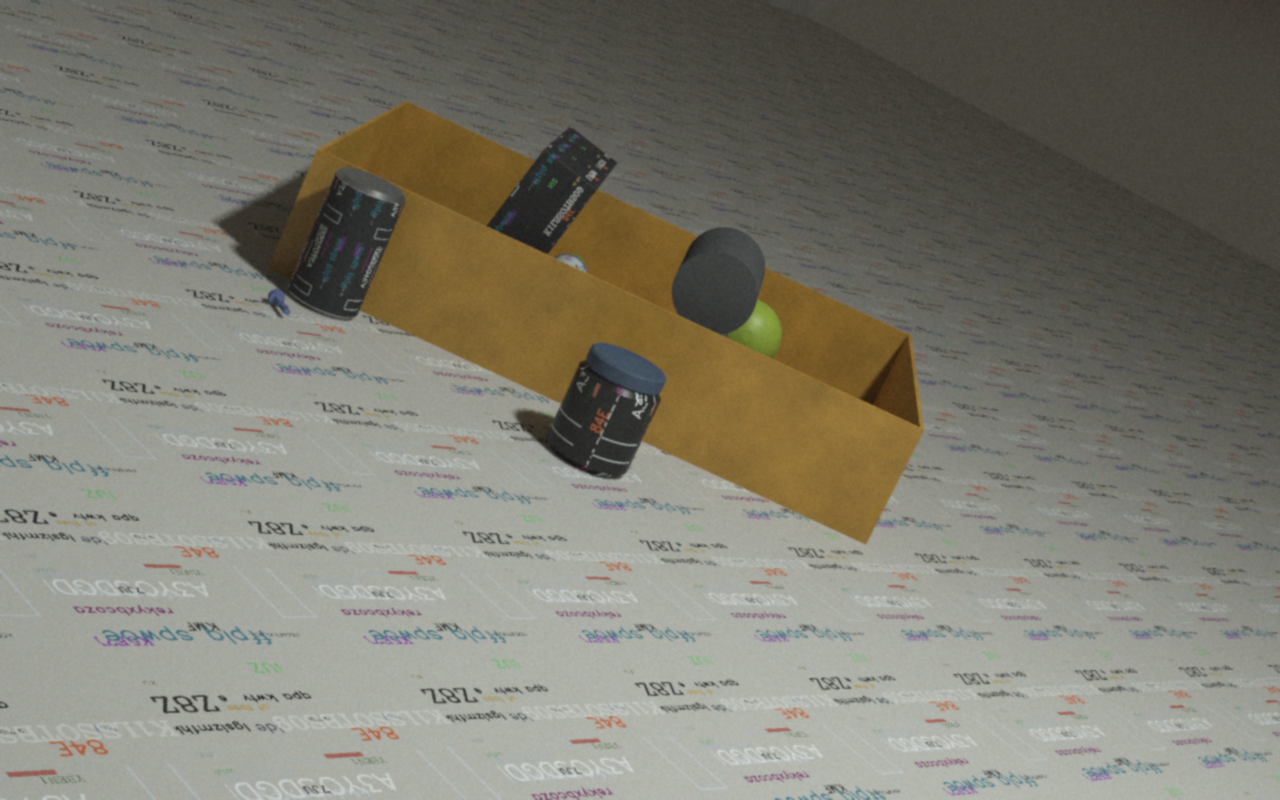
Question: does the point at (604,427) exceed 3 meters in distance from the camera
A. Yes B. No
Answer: B

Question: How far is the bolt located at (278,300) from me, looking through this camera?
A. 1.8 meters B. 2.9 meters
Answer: A

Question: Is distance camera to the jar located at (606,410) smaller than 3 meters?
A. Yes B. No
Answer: A

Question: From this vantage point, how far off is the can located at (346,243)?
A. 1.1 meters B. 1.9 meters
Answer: B

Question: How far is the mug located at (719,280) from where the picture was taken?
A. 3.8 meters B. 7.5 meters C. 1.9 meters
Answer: C

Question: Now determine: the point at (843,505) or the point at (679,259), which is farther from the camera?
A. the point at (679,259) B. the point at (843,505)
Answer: A

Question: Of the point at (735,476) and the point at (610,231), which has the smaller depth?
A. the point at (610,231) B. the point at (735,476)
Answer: B

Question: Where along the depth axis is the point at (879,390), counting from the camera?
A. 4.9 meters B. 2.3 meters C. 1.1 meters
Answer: B

